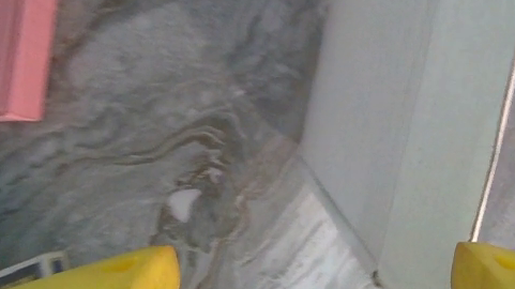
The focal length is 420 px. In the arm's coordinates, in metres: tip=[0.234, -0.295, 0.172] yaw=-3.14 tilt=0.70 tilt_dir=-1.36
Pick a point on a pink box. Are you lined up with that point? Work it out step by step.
Pink box: at (2, 24)
Spot straight below the gripper: (360, 233)
Offset right in the picture ≈ -0.226 m
Offset up in the picture ≈ 0.130 m
Picture right, in the arm's axes = (cos(yaw), sin(yaw)) = (cos(-3.14), sin(-3.14)) = (-1.000, -0.002)
Picture up, in the arm's axes = (-sin(yaw), cos(yaw)) = (0.002, -1.000)
Move = offset right × picture right + offset up × picture up = -0.226 × (-1.000, -0.002) + 0.130 × (0.002, -1.000) = (0.226, -0.130) m
New position = tip + move = (0.234, -0.295) + (0.226, -0.130) = (0.460, -0.425) m
Length of the move = √(0.226² + (-0.130)²) = 0.261 m
Lined up (within 0.02 m)? 0.261 ≥ 0.02, so no
